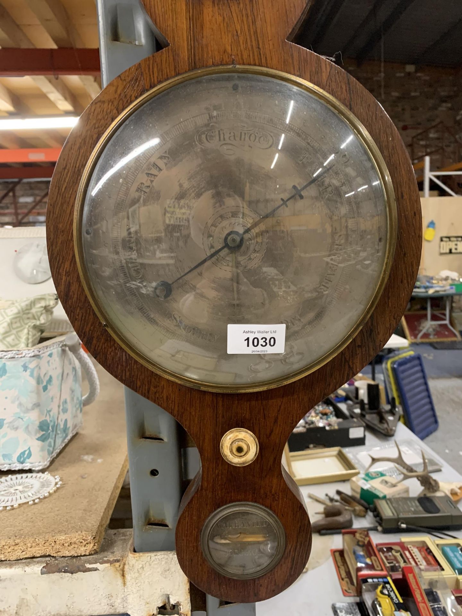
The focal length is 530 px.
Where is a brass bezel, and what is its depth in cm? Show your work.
Position in the image: (360, 136)
Edge pixels: (108, 331), (360, 124)
Apparent span = √((360 − 108)² + (331 − 124)²) = 326 px
True span ≈ 20.7 cm
Depth = focal length × true span ÷ apparent span = 530 × 20.7 ÷ 326 = 33.7 cm
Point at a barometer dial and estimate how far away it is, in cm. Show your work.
Position in the image: (235, 227)
Edge pixels: (111, 331), (358, 124)
Apparent span = √((358 − 111)² + (331 − 124)²) = 322 px
True span ≈ 20.5 cm
Depth = focal length × true span ÷ apparent span = 530 × 20.5 ÷ 322 = 33.7 cm
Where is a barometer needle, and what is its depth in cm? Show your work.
Position in the image: (236, 236)
Edge pixels: (156, 294), (332, 165)
Apparent span = √((332 − 156)² + (294 − 165)²) = 218 px
True span ≈ 14.1 cm
Depth = focal length × true span ÷ apparent span = 530 × 14.1 ÷ 218 = 34.3 cm
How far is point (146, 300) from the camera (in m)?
0.345
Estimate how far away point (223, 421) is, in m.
0.361
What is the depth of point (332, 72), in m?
0.338
